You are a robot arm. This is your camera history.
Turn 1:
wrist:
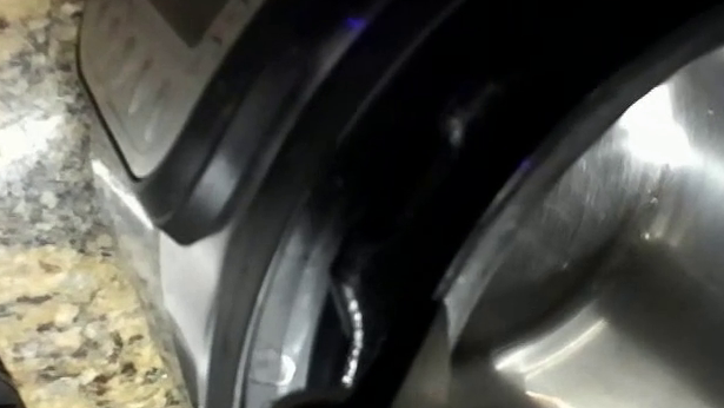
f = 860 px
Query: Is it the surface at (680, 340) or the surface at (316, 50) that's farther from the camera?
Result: The surface at (680, 340).
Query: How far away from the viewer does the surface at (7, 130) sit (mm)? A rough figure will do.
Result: 324 millimeters.
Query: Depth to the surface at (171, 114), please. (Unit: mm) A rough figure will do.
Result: 185 millimeters.
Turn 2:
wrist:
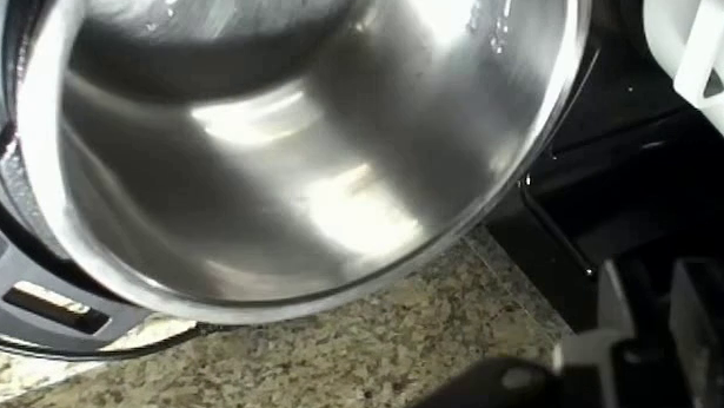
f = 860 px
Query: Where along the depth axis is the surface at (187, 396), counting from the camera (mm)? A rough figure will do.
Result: 629 millimeters.
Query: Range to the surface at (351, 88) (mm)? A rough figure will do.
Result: 413 millimeters.
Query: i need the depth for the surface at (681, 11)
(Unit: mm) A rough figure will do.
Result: 500 millimeters.
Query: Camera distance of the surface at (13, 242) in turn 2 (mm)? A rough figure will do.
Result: 299 millimeters.
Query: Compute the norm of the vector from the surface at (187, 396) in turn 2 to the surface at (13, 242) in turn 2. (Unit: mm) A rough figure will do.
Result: 352 millimeters.
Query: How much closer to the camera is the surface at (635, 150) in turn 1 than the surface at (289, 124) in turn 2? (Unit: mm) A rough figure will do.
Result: 99 millimeters.
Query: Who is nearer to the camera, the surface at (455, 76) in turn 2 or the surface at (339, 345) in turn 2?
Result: The surface at (455, 76) in turn 2.
